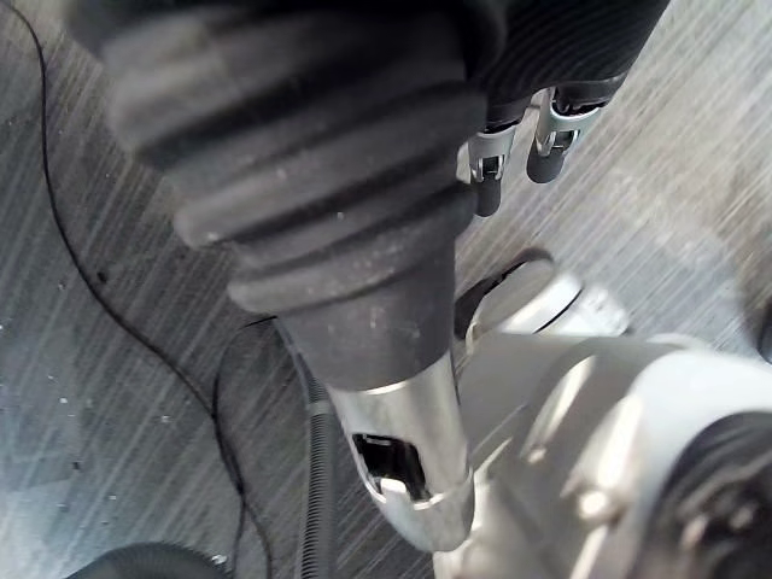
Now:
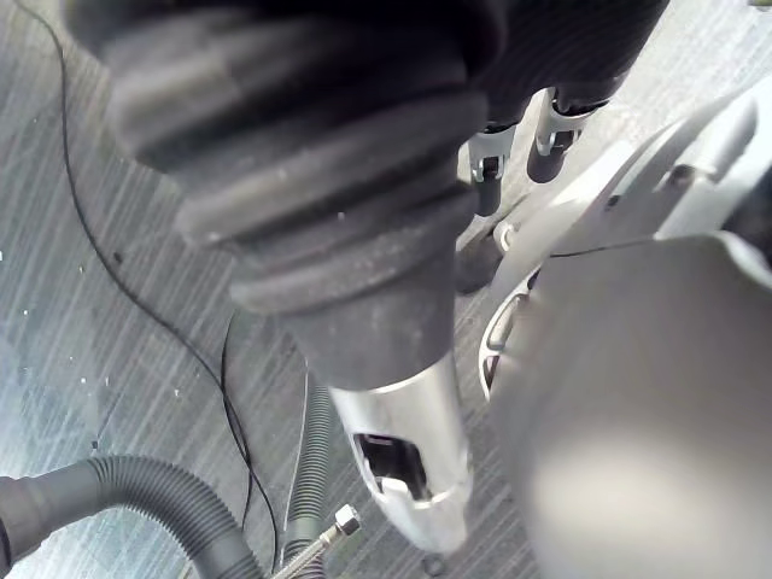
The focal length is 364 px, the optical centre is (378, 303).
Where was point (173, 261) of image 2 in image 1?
[163, 284]
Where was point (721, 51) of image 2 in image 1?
[733, 116]
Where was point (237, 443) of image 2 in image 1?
[228, 470]
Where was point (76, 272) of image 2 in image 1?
[56, 288]
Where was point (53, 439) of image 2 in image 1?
[31, 458]
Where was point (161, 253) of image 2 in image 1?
[149, 276]
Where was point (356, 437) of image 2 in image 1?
on the gripper
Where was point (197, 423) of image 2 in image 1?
[186, 450]
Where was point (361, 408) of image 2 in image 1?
on the gripper
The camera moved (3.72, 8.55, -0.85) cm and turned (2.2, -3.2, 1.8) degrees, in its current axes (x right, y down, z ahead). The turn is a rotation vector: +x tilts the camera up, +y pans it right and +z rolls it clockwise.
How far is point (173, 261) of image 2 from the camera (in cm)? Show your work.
Same point in image 1: (163, 284)
Lens distortion: small
Corrected for the turn = (163, 284) rotated by (-2.2, 3.2, -1.8) degrees = (189, 305)
Disparity in y = 305 − 261 = 44 px
Pixels from centre = 305 − 303 = 2 px
Depth = (focal length × move down − pixels from centre × move ahead) / disparity = (364 × 8.55 − 2 × (-0.85)) / 44 = (3112.2 − (-1.7)) / 44 = 3113.9 / 44 = 70.8 cm
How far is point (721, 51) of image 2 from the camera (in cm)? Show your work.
Same point in image 1: (733, 116)
Lens distortion: too large to triangulate
Depth ≈ 45.7 cm
